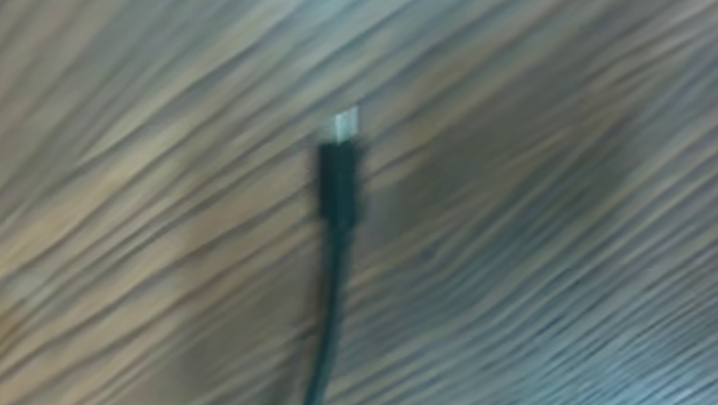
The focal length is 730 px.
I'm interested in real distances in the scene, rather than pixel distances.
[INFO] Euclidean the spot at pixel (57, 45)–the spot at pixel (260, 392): 11 cm
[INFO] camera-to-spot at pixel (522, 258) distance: 18 cm
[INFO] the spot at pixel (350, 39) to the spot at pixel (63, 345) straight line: 12 cm
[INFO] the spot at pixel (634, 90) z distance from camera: 17 cm
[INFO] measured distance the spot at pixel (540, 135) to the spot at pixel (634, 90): 2 cm
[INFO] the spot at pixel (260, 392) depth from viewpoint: 20 cm
